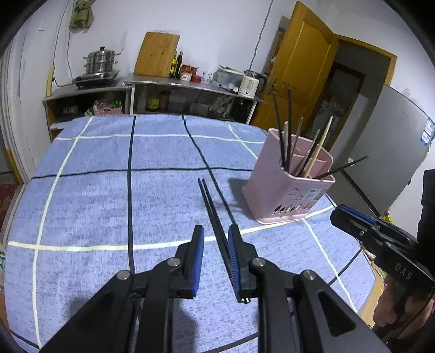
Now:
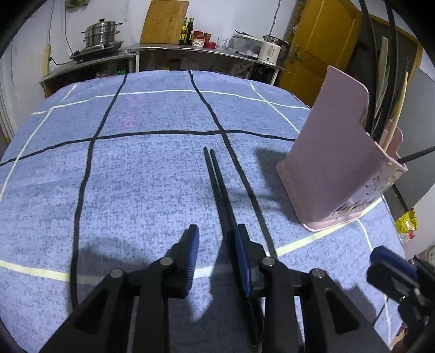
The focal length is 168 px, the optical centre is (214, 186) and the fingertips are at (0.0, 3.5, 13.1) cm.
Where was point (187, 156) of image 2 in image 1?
[189, 183]
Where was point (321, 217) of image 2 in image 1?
[268, 215]
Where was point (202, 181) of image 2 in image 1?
[198, 197]
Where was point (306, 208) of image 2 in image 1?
[258, 210]
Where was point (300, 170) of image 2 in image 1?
[253, 189]
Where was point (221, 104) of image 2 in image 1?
[207, 148]
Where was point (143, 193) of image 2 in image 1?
[168, 203]
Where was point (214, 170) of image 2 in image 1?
[204, 191]
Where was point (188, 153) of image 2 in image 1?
[189, 182]
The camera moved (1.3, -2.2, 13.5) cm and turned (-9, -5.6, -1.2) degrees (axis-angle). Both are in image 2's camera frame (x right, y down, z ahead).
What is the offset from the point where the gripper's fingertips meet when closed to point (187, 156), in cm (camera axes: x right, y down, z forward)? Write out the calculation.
In image 1: (189, 183)
Lens distortion: small
Without the rotation = (189, 183) rotated by (9, 5.6, 1.2) degrees = (206, 156)
Shift in x = 206 − 187 = 19 px
Pixels from centre = 206 − 214 = -8 px
Depth = (focal length × move right − pixels from centre × move ahead) / shift = (168 × 1.3 − (-8) × 13.5) / 19 = (218.4 − (-108)) / 19 = 326.4 / 19 = 17.2 cm
Right of the camera ≈ -2.9 cm
Down from the camera ≈ -3.2 cm
From the fingertips = (right, down, depth) − fingertips = (-2.9, -3.2, 17.2) − (0.0, 3.5, 13.1) = (-2.9, -6.7, 4.1) cm
Between the fingers? no
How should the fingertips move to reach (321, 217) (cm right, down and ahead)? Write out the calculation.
In image 1: (268, 215)
Lens distortion: too large to triangulate
Estimated depth ≈ 13.8 cm
Right of the camera ≈ 10.4 cm
Down from the camera ≈ 3.0 cm
From the fingertips = (right, down, depth) − fingertips = (10.4, 3.0, 13.8) − (0.0, 3.5, 13.1) = (10.4, -0.5, 0.7) cm
Between the fingers? no
